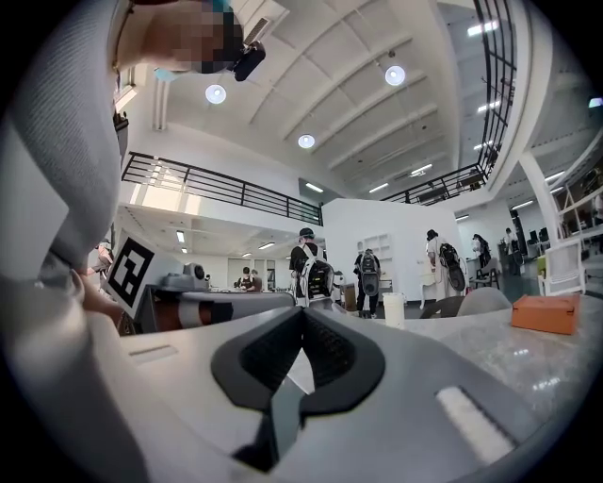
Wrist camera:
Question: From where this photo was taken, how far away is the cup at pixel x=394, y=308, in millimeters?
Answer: 496 mm

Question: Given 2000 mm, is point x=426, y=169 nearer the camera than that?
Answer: no

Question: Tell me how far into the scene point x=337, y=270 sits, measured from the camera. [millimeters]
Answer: 4465 mm

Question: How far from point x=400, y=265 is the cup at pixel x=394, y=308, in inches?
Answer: 128.3 in

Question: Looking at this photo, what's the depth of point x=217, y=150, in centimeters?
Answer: 329.5 cm

